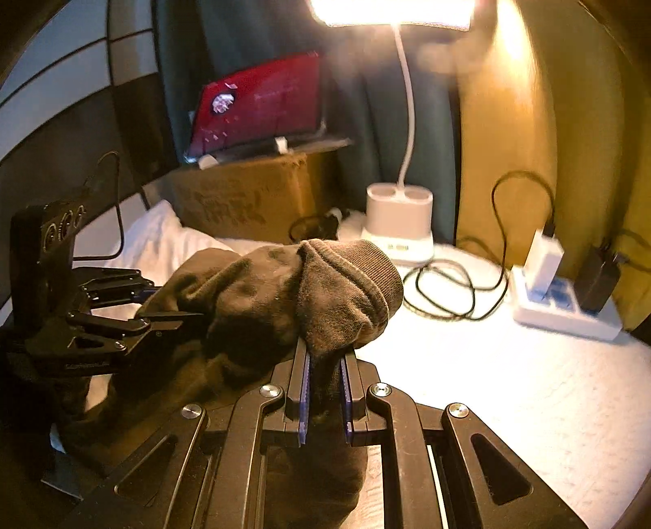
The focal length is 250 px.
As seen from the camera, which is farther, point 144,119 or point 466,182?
point 144,119

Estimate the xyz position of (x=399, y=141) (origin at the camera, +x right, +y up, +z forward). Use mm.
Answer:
(99, 179, 280)

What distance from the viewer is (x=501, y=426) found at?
14.2cm

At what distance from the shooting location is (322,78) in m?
0.267

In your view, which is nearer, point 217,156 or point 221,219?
point 217,156

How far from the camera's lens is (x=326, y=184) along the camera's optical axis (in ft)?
1.195

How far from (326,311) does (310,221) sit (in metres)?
0.255

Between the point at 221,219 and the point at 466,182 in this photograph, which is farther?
the point at 221,219

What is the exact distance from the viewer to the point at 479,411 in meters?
0.159

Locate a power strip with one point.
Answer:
(562, 305)

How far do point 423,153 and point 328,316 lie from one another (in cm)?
26.8

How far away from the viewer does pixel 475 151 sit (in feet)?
0.737

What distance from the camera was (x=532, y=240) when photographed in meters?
0.220

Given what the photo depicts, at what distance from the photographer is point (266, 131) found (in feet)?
0.980

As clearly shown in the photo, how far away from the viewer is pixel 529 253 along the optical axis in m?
0.221

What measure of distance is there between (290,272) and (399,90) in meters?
0.255

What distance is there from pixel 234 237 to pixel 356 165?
0.229 m

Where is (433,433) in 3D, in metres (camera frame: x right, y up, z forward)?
(0.035, -0.050, 0.064)
